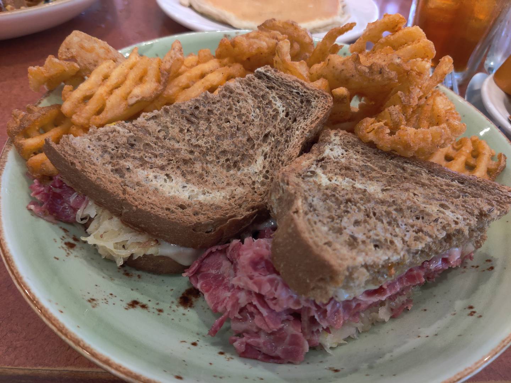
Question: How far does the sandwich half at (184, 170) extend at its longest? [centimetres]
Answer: Approx. 14.3 centimetres.

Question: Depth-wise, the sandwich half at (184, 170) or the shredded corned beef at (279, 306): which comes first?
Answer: The shredded corned beef.

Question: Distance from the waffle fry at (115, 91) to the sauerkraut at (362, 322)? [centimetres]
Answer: Approx. 15.6 centimetres.

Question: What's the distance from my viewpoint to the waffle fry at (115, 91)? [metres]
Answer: Approx. 0.234 metres.

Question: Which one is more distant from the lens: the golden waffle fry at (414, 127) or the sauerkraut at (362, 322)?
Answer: The golden waffle fry.

